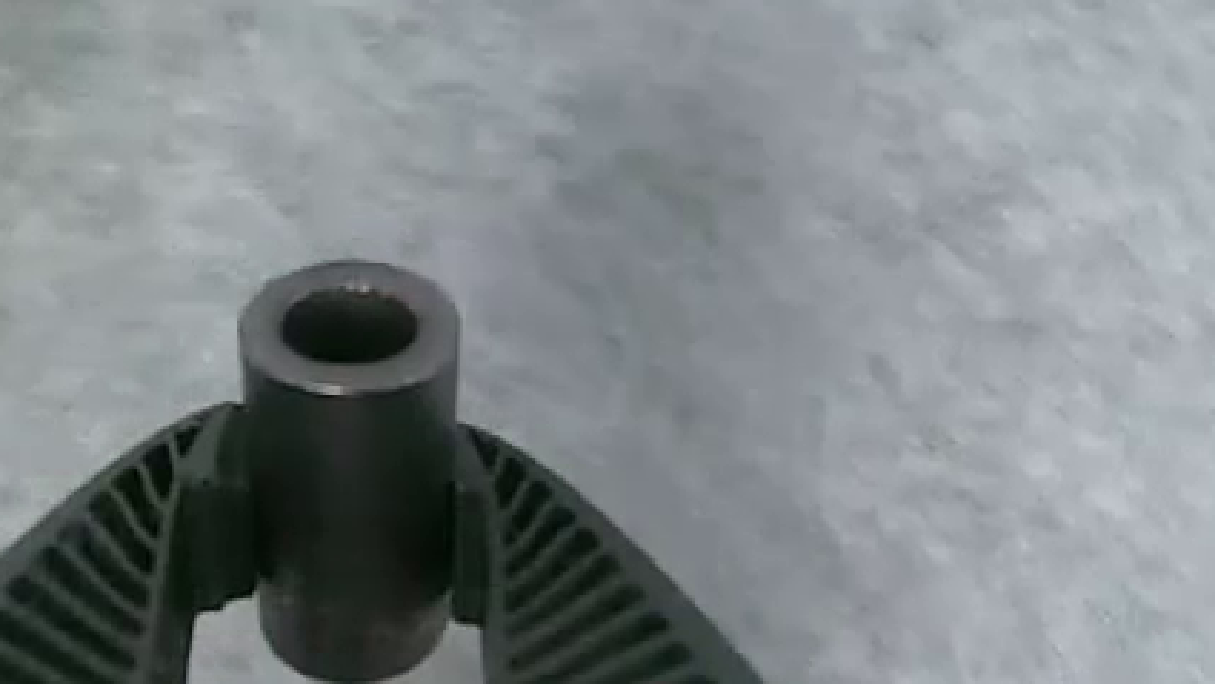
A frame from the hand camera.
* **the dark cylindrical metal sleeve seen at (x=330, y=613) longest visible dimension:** 1.6 inches
